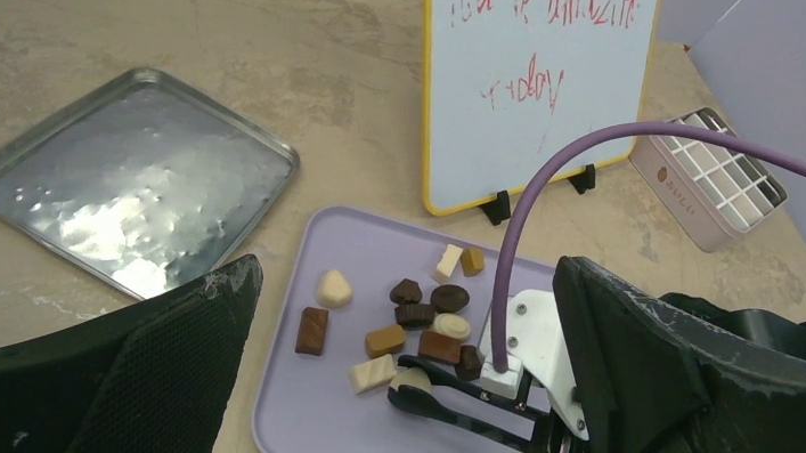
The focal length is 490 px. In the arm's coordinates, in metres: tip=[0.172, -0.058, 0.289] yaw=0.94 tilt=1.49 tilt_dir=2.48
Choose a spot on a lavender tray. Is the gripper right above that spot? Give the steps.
Lavender tray: pixel (295, 407)
Spot straight below the gripper: (292, 433)
Error right in the picture ≈ -0.001 m
Error up in the picture ≈ 0.018 m
Picture right, in the arm's axes = (cos(yaw), sin(yaw)) = (cos(0.94), sin(0.94)) = (0.590, 0.808)
Picture up, in the arm's axes = (-sin(yaw), cos(yaw)) = (-0.808, 0.590)
Move = error right × picture right + error up × picture up = -0.001 × (0.590, 0.808) + 0.018 × (-0.808, 0.590) = (-0.015, 0.010) m
New position = tip + move = (0.172, -0.058) + (-0.015, 0.010) = (0.157, -0.048) m
Distance to move = √((-0.015)² + 0.010²) = 0.018 m
Lined up (within 0.02 m)? 0.018 < 0.02, so yes
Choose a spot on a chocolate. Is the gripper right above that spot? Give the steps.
Chocolate: pixel (415, 322)
Spot straight below the gripper: (292, 433)
Error right in the picture ≈ 0.086 m
Error up in the picture ≈ 0.093 m
Picture right, in the arm's axes = (cos(yaw), sin(yaw)) = (cos(0.94), sin(0.94)) = (0.590, 0.808)
Picture up, in the arm's axes = (-sin(yaw), cos(yaw)) = (-0.808, 0.590)
Move = error right × picture right + error up × picture up = 0.086 × (0.590, 0.808) + 0.093 × (-0.808, 0.590) = (-0.024, 0.124) m
New position = tip + move = (0.172, -0.058) + (-0.024, 0.124) = (0.148, 0.066) m
Distance to move = √((-0.024)² + 0.124²) = 0.126 m
Lined up (within 0.02 m)? 0.126 ≥ 0.02, so no
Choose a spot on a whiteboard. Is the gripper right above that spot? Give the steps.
Whiteboard: pixel (547, 65)
Spot straight below the gripper: (292, 433)
Error right in the picture ≈ 0.182 m
Error up in the picture ≈ 0.340 m
Picture right, in the arm's axes = (cos(yaw), sin(yaw)) = (cos(0.94), sin(0.94)) = (0.590, 0.808)
Picture up, in the arm's axes = (-sin(yaw), cos(yaw)) = (-0.808, 0.590)
Move = error right × picture right + error up × picture up = 0.182 × (0.590, 0.808) + 0.340 × (-0.808, 0.590) = (-0.167, 0.348) m
New position = tip + move = (0.172, -0.058) + (-0.167, 0.348) = (0.005, 0.290) m
Distance to move = √((-0.167)² + 0.348²) = 0.386 m
Lined up (within 0.02 m)? 0.386 ≥ 0.02, so no
